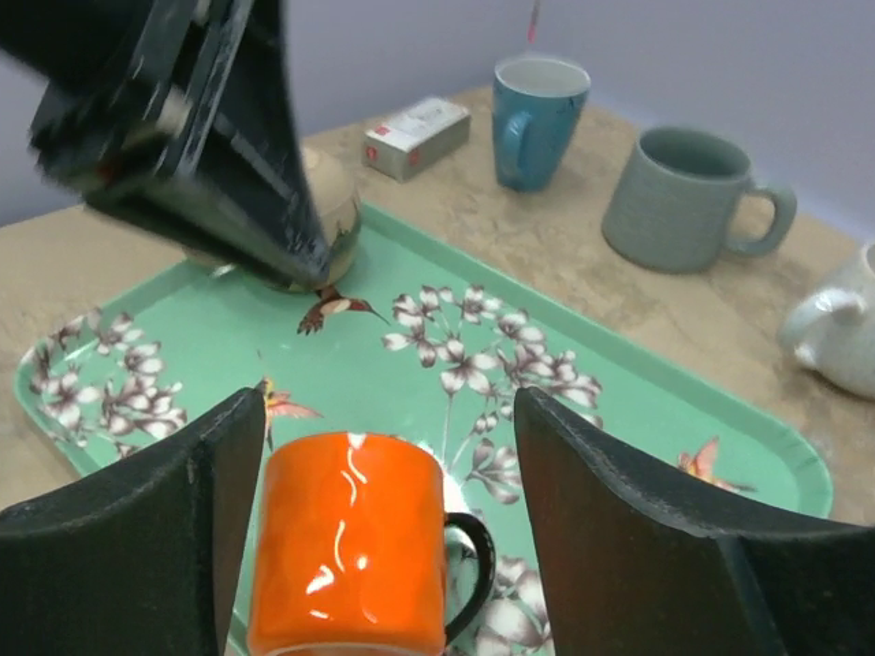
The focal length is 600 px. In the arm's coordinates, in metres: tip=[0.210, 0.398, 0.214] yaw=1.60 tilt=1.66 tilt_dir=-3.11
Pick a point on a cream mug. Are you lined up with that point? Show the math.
Cream mug: pixel (872, 331)
Spot straight below the gripper: (397, 576)
Error right in the picture ≈ 0.293 m
Error up in the picture ≈ 0.164 m
Picture right, in the arm's axes = (cos(yaw), sin(yaw)) = (cos(1.60), sin(1.60)) = (-0.029, 1.000)
Picture up, in the arm's axes = (-sin(yaw), cos(yaw)) = (-1.000, -0.029)
Move = error right · picture right + error up · picture up = 0.293 · (-0.029, 1.000) + 0.164 · (-1.000, -0.029) = (-0.172, 0.288) m
New position = tip + move = (0.210, 0.398) + (-0.172, 0.288) = (0.038, 0.686) m
Length of the move = √((-0.172)² + 0.288²) = 0.335 m
Lined up (within 0.02 m)? 0.335 ≥ 0.02, so no
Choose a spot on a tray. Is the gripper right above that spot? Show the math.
Tray: pixel (414, 372)
Spot straight below the gripper: (397, 576)
Error right in the picture ≈ 0.010 m
Error up in the picture ≈ 0.174 m
Picture right, in the arm's axes = (cos(yaw), sin(yaw)) = (cos(1.60), sin(1.60)) = (-0.029, 1.000)
Picture up, in the arm's axes = (-sin(yaw), cos(yaw)) = (-1.000, -0.029)
Move = error right · picture right + error up · picture up = 0.010 · (-0.029, 1.000) + 0.174 · (-1.000, -0.029) = (-0.174, 0.005) m
New position = tip + move = (0.210, 0.398) + (-0.174, 0.005) = (0.036, 0.403) m
Length of the move = √((-0.174)² + 0.005²) = 0.174 m
Lined up (within 0.02 m)? 0.174 ≥ 0.02, so no
